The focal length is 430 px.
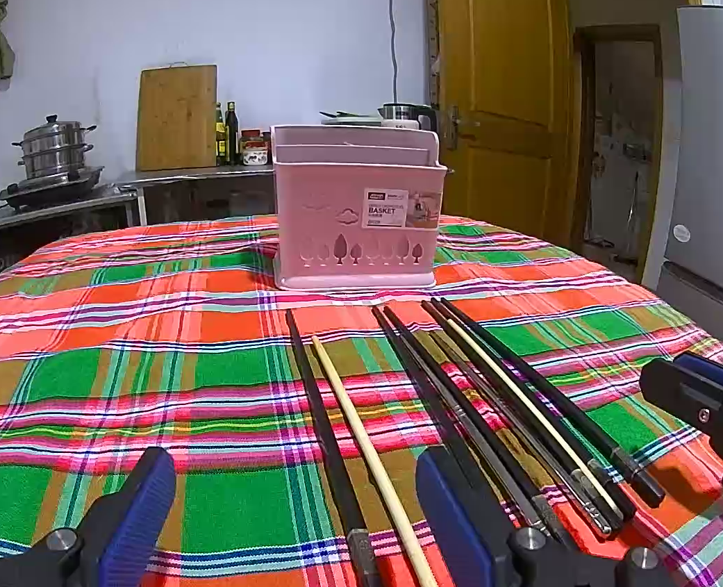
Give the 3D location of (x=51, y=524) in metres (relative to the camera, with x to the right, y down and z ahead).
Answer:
(-0.120, 0.089, 0.116)

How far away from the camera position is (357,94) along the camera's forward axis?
178.3cm

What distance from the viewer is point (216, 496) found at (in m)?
0.151

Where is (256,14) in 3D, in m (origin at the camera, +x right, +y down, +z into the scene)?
(-0.387, -1.204, 1.496)

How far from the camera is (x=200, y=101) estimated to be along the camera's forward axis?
1493mm

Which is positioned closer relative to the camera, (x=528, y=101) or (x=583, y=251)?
(x=528, y=101)

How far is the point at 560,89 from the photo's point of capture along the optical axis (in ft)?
5.880

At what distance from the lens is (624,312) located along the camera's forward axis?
34.8cm

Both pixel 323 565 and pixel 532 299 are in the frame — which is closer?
pixel 323 565

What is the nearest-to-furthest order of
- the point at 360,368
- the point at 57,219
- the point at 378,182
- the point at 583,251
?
the point at 360,368 → the point at 378,182 → the point at 57,219 → the point at 583,251

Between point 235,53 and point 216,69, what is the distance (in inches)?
4.73

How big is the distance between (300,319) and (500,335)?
14.8 centimetres

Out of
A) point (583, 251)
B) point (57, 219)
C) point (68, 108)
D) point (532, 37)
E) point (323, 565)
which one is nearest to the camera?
point (323, 565)

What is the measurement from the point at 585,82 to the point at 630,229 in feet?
4.856

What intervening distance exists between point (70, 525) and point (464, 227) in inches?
22.72

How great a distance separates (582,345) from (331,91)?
5.713 feet

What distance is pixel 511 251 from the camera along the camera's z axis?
515mm

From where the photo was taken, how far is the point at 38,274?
38.0 centimetres

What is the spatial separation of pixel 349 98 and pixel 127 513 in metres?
1.940

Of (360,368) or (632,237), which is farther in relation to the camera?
(632,237)

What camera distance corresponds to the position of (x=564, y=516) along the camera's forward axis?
14.8 cm

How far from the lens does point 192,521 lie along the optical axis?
5.38 inches

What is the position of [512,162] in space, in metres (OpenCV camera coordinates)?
(0.699, -0.602, 1.799)
